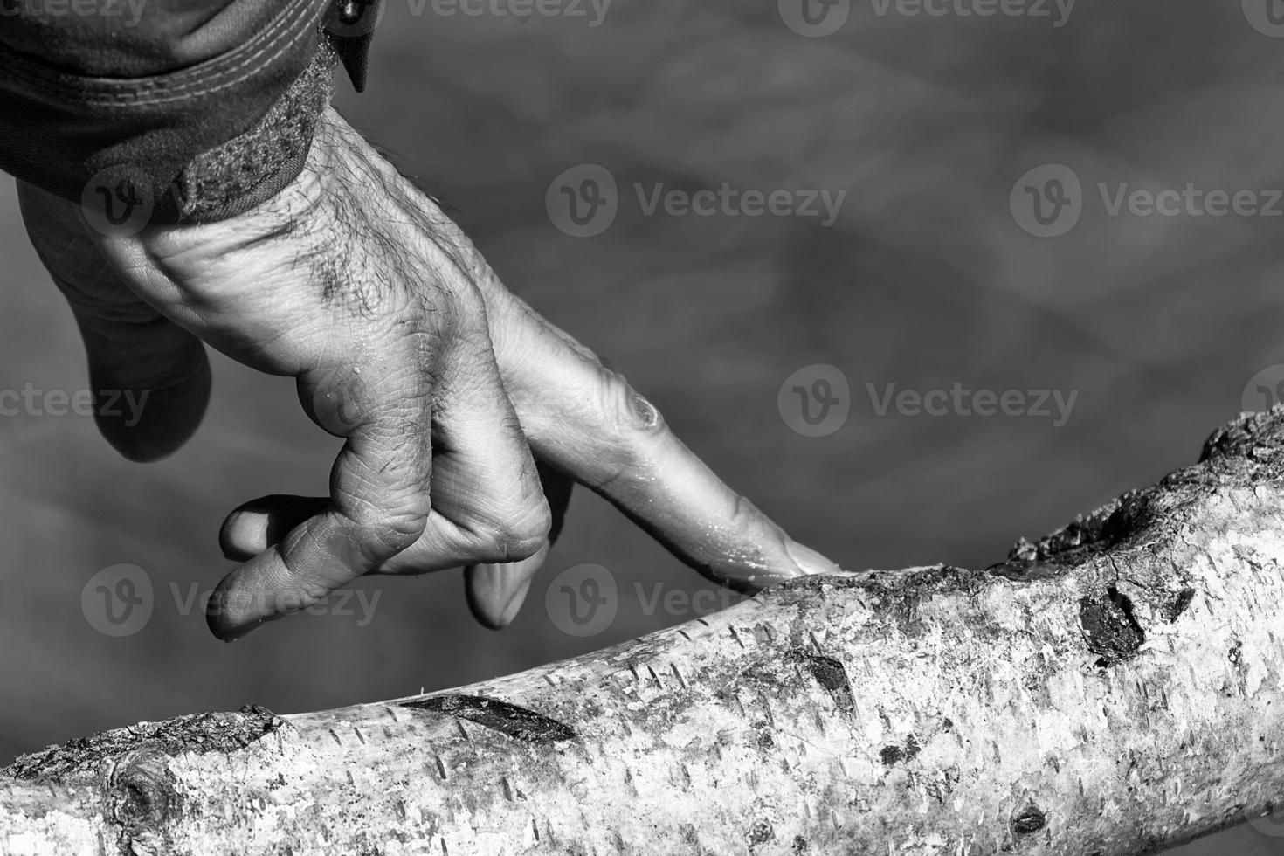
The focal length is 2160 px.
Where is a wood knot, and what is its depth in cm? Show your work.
Position in the image: (142, 790)
Edge pixels: (138, 829), (148, 747)
Apparent size = √((148 - 138)² + (829 - 747)²) = 83 px
Actual size ≈ 1.8 cm
Distance from the camera = focal length · actual size / apparent size = 2160 · 1.8 / 83 = 46.8 cm
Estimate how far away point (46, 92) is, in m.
0.52
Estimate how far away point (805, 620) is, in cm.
52.6
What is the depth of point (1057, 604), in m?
0.54
